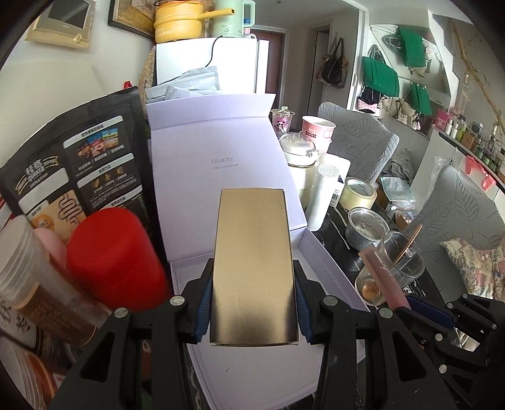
The red container located at (113, 259) and the gold box located at (253, 311) are 13.6 centimetres apart.
The breadth of the gold box located at (253, 311) is about 4.2 centimetres.
Measured from the camera, the gold box located at (253, 311) is 8.8 centimetres away.
